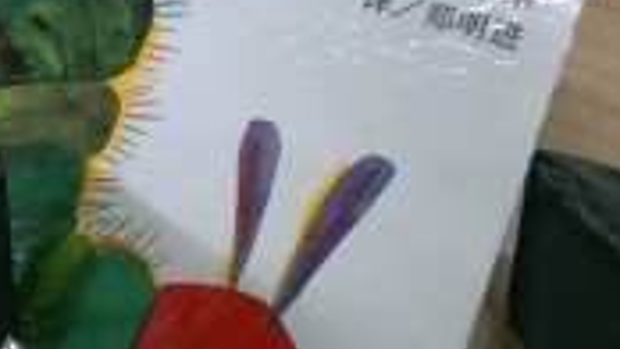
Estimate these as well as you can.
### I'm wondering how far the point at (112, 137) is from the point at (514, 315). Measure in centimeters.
roughly 5.2cm

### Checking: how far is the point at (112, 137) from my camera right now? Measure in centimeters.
Roughly 8.8cm from the viewpoint.

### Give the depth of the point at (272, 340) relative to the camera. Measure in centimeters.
Approximately 8.4cm.

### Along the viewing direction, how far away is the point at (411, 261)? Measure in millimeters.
It's about 82mm away.

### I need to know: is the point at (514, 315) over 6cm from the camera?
yep

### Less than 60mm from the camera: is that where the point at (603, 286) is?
nope

